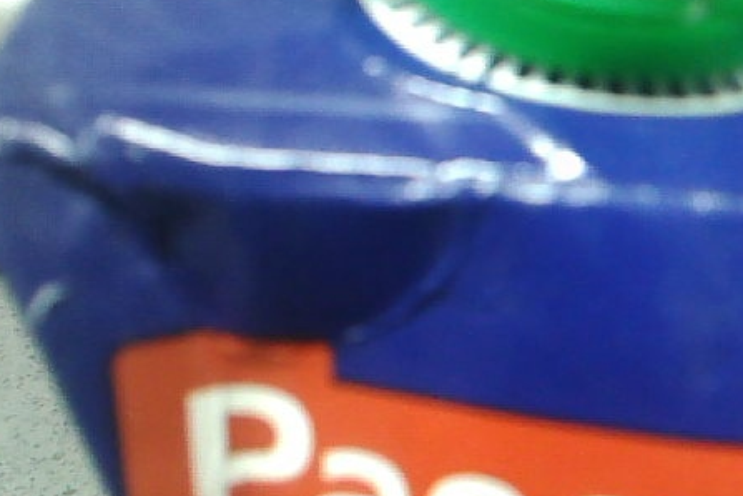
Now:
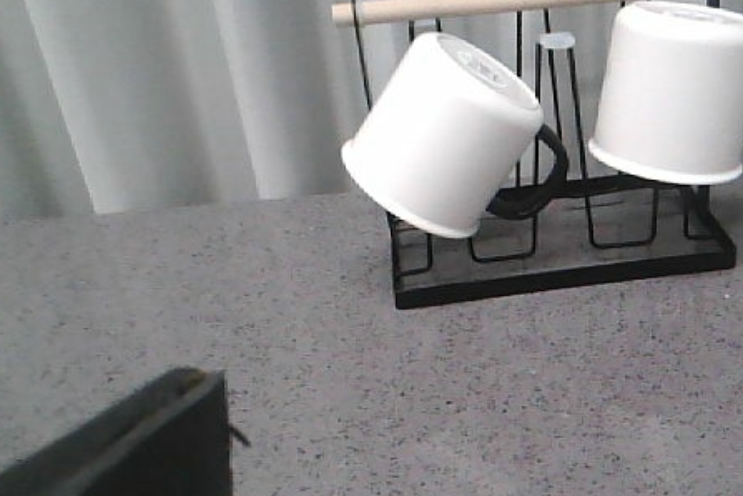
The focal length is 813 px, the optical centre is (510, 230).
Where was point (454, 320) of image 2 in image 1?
out of view
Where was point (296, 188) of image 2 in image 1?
out of view
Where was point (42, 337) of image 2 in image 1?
out of view
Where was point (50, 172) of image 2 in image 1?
out of view
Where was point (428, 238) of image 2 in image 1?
out of view
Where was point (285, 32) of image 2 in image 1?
out of view
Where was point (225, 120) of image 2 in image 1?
out of view
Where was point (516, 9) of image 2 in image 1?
out of view
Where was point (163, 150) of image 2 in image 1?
out of view
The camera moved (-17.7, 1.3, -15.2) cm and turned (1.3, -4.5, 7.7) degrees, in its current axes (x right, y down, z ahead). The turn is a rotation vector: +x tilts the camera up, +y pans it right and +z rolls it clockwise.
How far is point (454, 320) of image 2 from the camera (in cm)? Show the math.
Same point in image 1: out of view, so can't triangulate
Depth ≈ 51.4 cm
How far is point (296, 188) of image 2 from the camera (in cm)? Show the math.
Same point in image 1: out of view, so can't triangulate
Depth ≈ 69.3 cm
